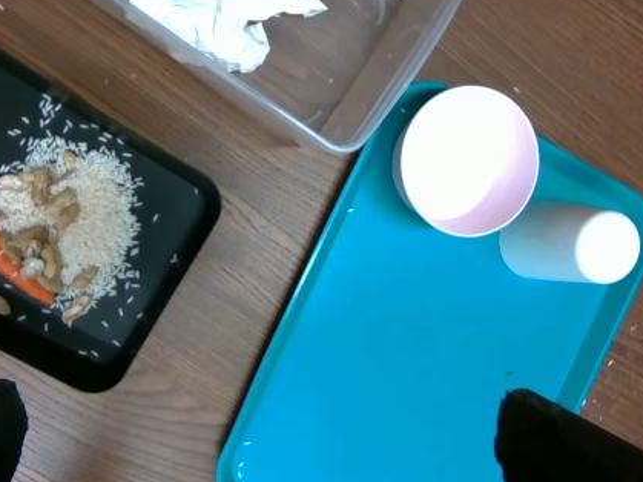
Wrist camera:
How far apart are pixel (x=550, y=335) and pixel (x=237, y=458) in real space, point to point?
[1] 317 mm [2] 160 mm [3] 81 mm
Answer:
[1] 317 mm
Estimate the distance from the camera to pixel (x=442, y=52).
[1] 282 mm [2] 451 mm
Answer:
[2] 451 mm
Checking: how far is pixel (x=338, y=54) from pixel (x=442, y=52)?
[1] 49 mm [2] 97 mm [3] 69 mm [4] 136 mm
Answer:
[2] 97 mm
How far does the camera sit from pixel (x=237, y=458)?
[1] 1546 mm [2] 430 mm [3] 815 mm
Answer:
[2] 430 mm
